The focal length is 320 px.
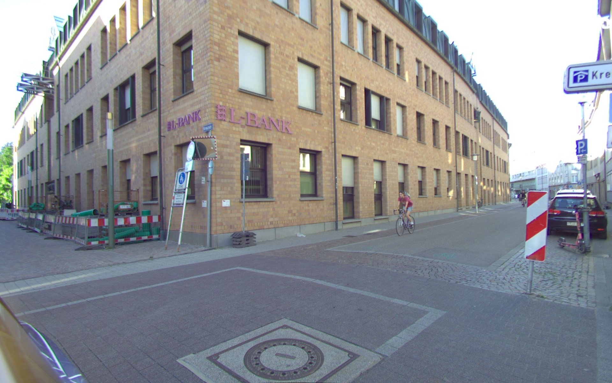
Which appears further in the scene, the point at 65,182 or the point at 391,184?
the point at 65,182

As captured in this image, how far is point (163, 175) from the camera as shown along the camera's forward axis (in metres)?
12.5

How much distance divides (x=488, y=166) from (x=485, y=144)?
2.87 meters

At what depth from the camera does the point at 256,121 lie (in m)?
11.4

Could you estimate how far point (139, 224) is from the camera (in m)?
11.7

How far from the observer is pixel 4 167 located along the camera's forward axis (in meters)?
75.4

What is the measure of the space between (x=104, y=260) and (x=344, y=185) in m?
10.8

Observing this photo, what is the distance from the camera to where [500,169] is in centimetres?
5208

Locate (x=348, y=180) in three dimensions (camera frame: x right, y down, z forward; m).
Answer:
(2.42, -0.50, 16.18)

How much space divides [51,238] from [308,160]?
11656 millimetres

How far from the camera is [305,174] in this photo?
1384 cm

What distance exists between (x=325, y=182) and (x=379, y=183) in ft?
19.2

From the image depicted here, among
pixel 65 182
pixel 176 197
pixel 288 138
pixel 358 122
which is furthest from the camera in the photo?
pixel 65 182

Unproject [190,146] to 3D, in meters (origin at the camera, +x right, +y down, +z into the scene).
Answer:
(-3.43, -1.32, 9.85)

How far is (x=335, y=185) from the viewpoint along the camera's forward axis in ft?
48.3

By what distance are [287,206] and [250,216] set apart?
182 centimetres

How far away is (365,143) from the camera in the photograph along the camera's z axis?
17.0 meters

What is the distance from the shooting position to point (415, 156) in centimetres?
2168

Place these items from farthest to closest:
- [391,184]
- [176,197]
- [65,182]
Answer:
[65,182] → [391,184] → [176,197]

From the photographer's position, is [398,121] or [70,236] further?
[398,121]

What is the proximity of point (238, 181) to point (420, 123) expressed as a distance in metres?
17.2

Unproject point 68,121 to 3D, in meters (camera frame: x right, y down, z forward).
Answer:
(-17.16, -4.95, 23.44)

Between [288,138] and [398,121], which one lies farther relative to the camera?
[398,121]
